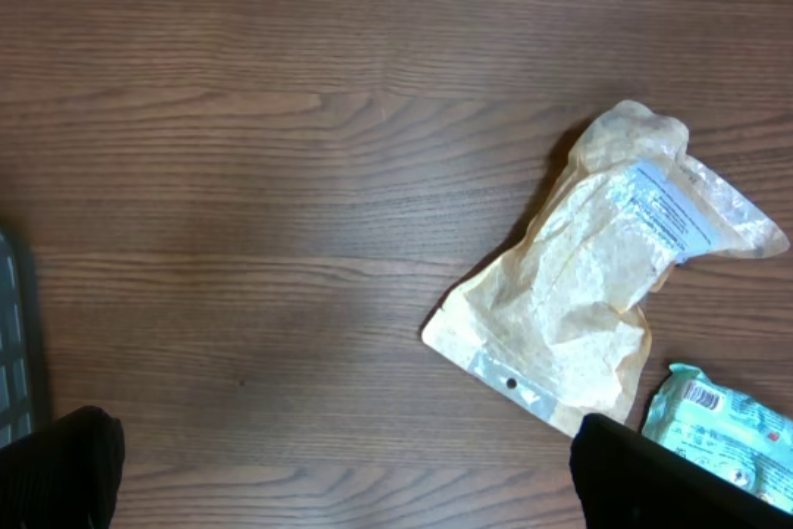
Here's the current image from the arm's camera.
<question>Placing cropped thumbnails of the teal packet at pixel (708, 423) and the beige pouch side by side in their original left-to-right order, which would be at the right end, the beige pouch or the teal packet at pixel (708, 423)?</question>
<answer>The teal packet.</answer>
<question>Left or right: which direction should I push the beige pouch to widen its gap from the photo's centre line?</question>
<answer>Right.</answer>
